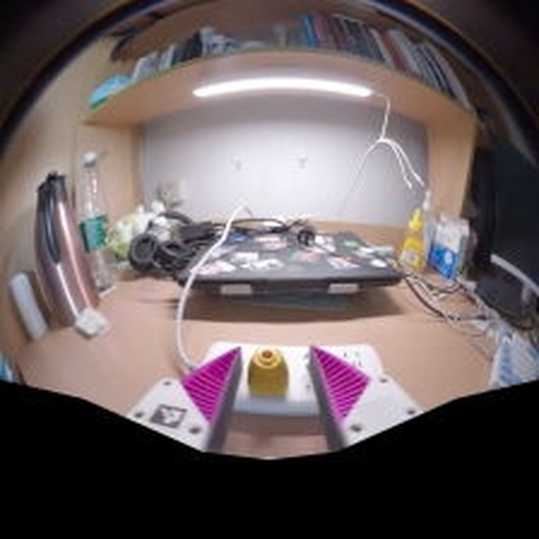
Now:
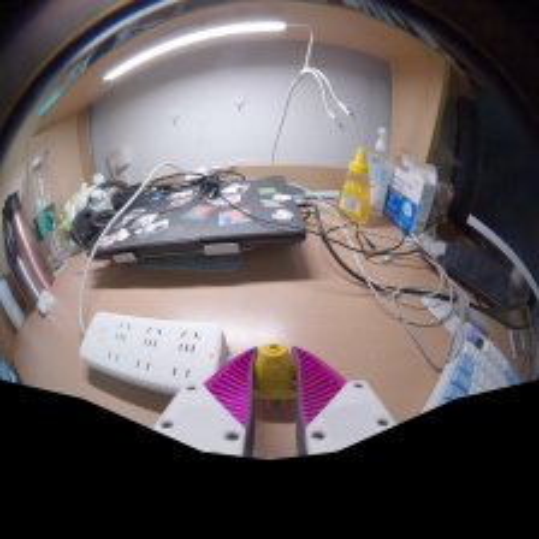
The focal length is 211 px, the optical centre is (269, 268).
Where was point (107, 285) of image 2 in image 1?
[198, 316]
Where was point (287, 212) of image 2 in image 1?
[380, 262]
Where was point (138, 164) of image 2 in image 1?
[194, 203]
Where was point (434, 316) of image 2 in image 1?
[480, 330]
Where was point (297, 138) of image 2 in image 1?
[349, 197]
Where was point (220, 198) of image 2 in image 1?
[315, 246]
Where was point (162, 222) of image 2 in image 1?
[271, 261]
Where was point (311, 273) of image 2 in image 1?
[400, 309]
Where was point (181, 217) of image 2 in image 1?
[290, 259]
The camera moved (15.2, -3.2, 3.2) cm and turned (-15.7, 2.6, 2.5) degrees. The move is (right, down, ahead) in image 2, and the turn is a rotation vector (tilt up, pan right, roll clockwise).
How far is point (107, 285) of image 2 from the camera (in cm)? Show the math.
Match in image 1: (198, 316)
Lens distortion: too large to triangulate
Estimated depth ≈ 27.3 cm
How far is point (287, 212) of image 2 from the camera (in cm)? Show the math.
Match in image 1: (380, 262)
Lens distortion: too large to triangulate
Estimated depth ≈ 29.6 cm
